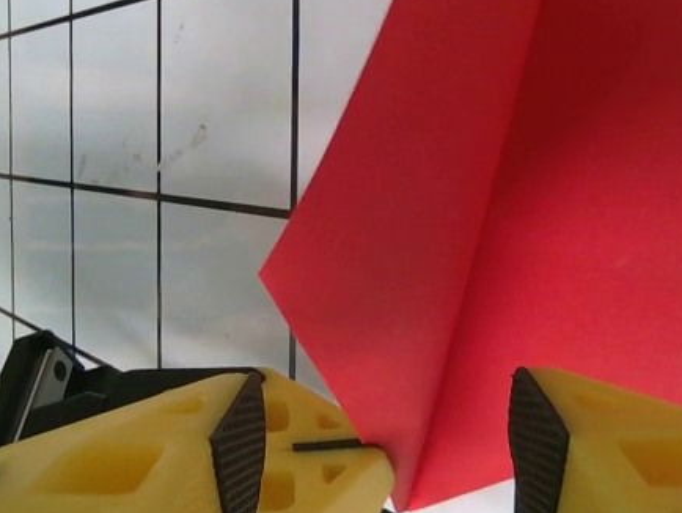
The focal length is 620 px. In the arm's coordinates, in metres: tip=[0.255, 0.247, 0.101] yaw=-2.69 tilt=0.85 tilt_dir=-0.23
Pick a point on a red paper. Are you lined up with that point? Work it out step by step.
Red paper: pixel (634, 206)
Going straight down, the gripper lands at: (614, 310)
Offset right in the image ≈ 0.005 m
Offset up in the image ≈ 0.027 m
Image right, in the arm's axes = (cos(yaw), sin(yaw)) = (cos(-2.69), sin(-2.69)) = (-0.900, -0.436)
Image up, in the arm's axes = (-sin(yaw), cos(yaw)) = (0.436, -0.900)
Move = offset right * image right + offset up * image up = 0.005 * (-0.900, -0.436) + 0.027 * (0.436, -0.900) = (0.007, -0.026) m
Goal = tip + move = (0.255, 0.247) + (0.007, -0.026) = (0.262, 0.221) m
Distance to move = sqrt(0.007^2 + (-0.026)^2) = 0.027 m
Lined up (within 0.02 m)? 0.027 >= 0.02, so no
